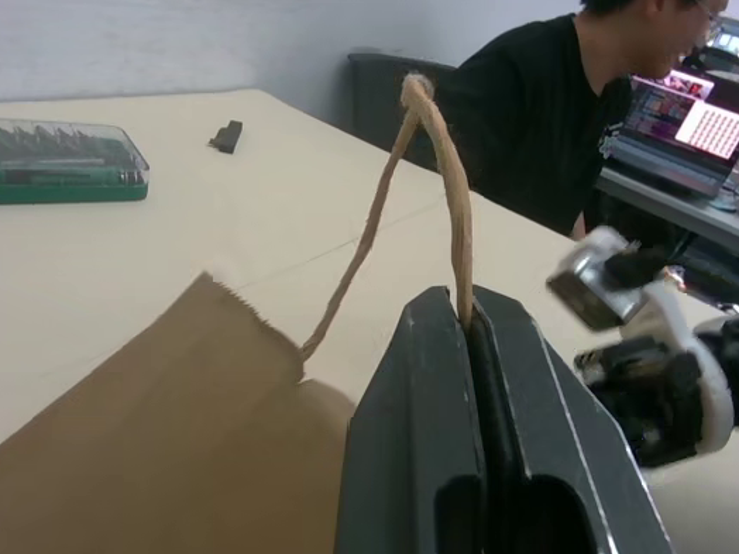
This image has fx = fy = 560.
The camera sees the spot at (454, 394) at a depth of 6.4 cm.
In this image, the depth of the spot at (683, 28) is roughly 82.9 cm.
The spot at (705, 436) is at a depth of 25.8 cm.
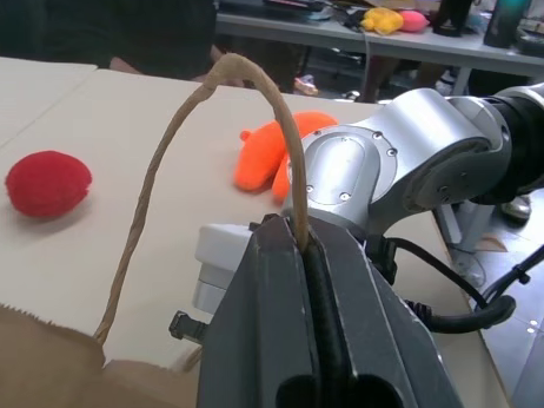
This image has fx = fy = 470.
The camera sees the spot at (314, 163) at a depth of 23.8 cm.
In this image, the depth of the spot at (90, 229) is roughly 35.2 cm.
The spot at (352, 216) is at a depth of 21.9 cm.
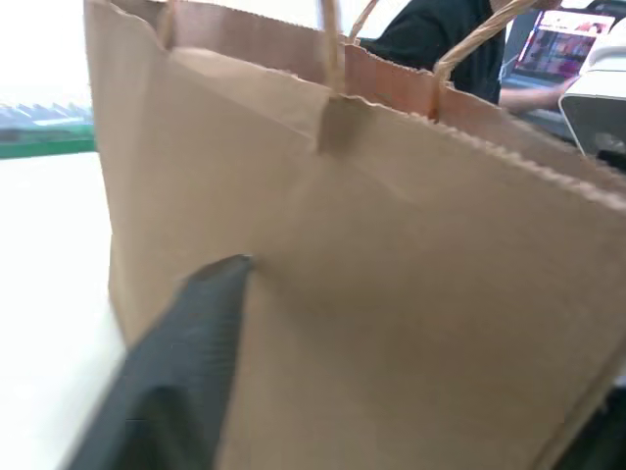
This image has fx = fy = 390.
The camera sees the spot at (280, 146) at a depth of 8.9 cm.
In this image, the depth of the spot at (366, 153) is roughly 7.3 cm.
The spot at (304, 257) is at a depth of 8.8 cm.
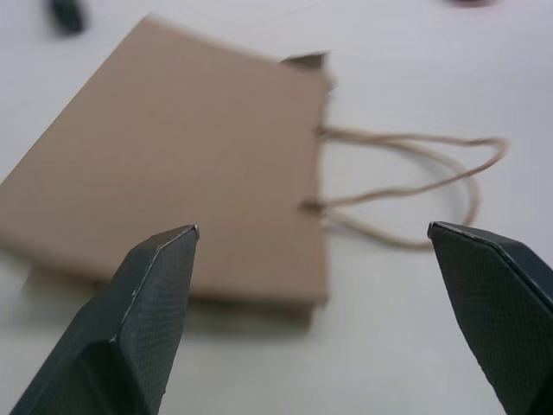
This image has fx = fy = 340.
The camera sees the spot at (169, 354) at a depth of 7.1 cm.
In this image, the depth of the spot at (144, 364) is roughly 6.1 cm.
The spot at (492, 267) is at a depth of 7.1 cm.
